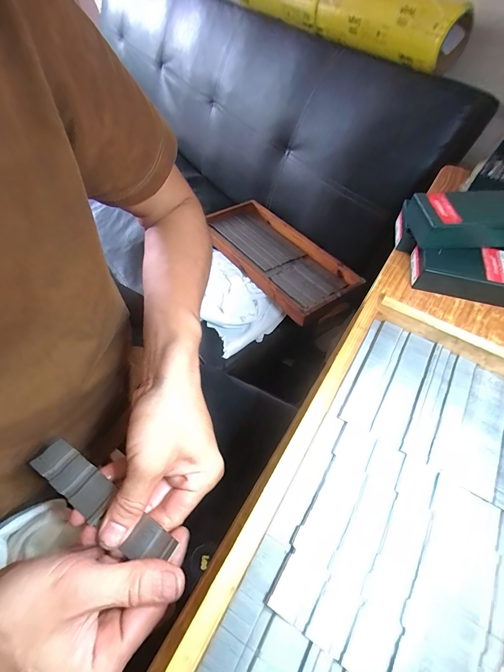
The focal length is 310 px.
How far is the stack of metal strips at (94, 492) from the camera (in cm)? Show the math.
Endpoints: (43, 448), (166, 560)
True span ≈ 12.9 cm
Span in pixels = √((166 − 43)² + (560 − 448)²) = 166 px
Distance = focal length × true span ÷ span in pixels = 310 × 12.9 ÷ 166 = 24.1 cm
